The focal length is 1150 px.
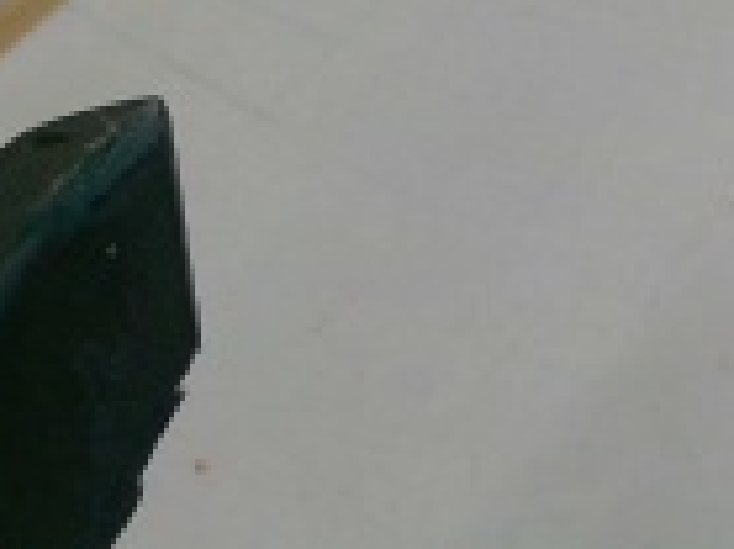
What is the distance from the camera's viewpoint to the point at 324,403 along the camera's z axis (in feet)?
0.774

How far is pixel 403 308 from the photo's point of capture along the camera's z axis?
241 millimetres

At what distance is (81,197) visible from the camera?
91 mm

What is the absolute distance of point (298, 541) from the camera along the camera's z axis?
0.217m

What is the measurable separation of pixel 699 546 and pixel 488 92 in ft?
0.435

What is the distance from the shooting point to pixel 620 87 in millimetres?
250

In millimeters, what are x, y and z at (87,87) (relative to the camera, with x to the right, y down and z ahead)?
(-86, -60, 378)

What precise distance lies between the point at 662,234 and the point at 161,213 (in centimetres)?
13.5

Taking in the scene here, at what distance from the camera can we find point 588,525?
187 millimetres

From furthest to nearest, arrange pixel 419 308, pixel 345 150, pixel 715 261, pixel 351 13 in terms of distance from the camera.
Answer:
pixel 351 13 → pixel 345 150 → pixel 419 308 → pixel 715 261

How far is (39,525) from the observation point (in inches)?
3.29

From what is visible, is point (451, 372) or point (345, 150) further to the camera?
point (345, 150)

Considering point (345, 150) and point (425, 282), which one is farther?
point (345, 150)

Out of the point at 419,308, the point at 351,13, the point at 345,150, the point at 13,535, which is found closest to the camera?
the point at 13,535

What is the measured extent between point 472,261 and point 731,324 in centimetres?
6.1

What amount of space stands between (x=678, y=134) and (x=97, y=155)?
0.161 m

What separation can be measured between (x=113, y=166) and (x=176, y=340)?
19 mm

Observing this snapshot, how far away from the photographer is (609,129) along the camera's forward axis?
24.3 centimetres

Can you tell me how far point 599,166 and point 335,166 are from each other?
0.073 m

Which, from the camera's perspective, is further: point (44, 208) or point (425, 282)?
point (425, 282)

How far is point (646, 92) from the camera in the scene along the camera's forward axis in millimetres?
243

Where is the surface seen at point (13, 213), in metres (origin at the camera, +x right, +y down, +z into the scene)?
(-0.025, -0.004, 0.087)

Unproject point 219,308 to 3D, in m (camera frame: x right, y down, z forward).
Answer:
(-0.033, 0.008, 0.273)
